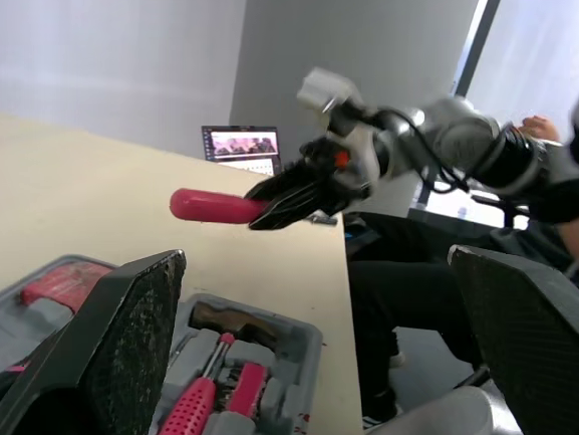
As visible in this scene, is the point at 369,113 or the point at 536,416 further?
the point at 369,113

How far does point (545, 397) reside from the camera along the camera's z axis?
6.8 centimetres

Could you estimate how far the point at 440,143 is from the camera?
38.4 centimetres

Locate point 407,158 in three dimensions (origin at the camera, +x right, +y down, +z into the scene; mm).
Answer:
(117, -58, 390)

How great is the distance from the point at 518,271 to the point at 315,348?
24.5 cm

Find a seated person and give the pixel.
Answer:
(552,182)

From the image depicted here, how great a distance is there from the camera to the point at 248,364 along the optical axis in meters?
0.277

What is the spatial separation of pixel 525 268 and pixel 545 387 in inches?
0.83

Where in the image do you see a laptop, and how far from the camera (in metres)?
(242, 148), 1.101 metres

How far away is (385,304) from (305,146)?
0.663 meters

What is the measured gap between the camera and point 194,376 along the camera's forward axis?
0.259 m

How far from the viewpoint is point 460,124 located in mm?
376

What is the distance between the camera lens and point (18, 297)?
0.983ft

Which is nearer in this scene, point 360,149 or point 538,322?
point 538,322

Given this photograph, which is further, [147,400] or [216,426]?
[216,426]

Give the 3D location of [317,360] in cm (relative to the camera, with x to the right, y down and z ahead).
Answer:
(2.1, 10.6, 29.2)

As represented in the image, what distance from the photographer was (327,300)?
1.294ft

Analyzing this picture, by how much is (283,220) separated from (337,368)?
0.134 metres

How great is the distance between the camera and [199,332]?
1.000 ft
